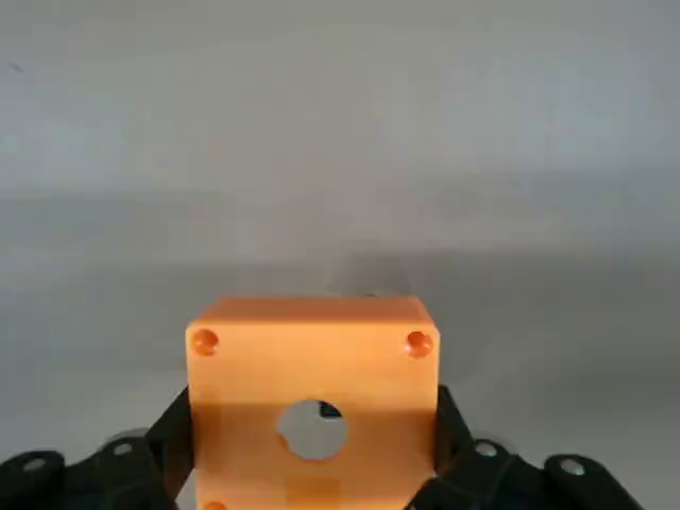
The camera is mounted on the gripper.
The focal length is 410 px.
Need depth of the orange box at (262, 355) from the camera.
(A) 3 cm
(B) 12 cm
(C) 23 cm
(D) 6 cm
B

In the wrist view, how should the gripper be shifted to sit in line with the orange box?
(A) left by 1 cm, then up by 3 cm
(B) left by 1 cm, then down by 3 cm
A

